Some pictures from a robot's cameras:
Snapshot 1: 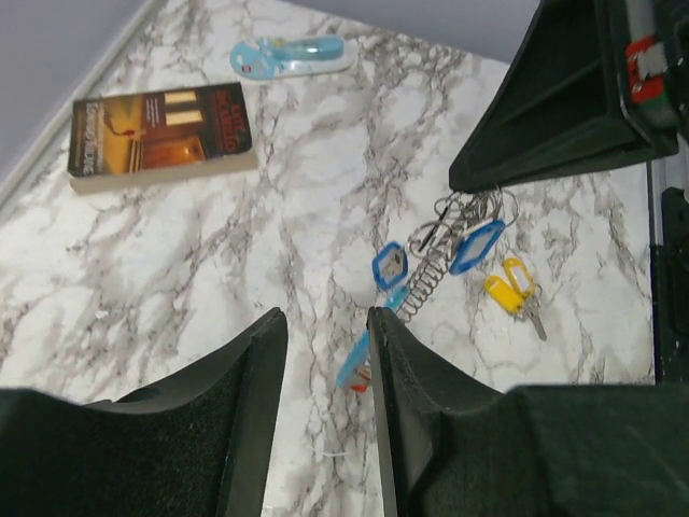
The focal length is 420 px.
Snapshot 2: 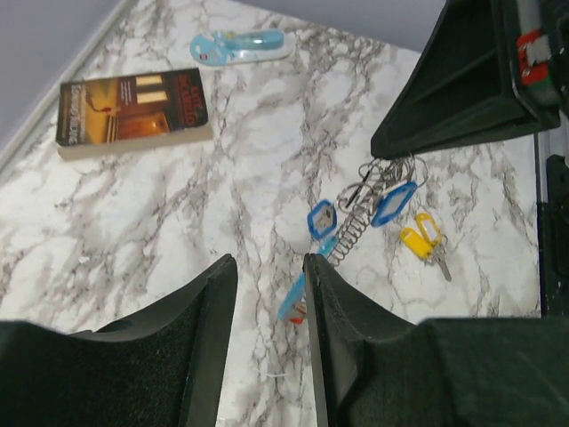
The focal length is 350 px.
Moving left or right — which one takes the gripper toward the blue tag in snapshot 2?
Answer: right
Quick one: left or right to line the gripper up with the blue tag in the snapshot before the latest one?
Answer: right
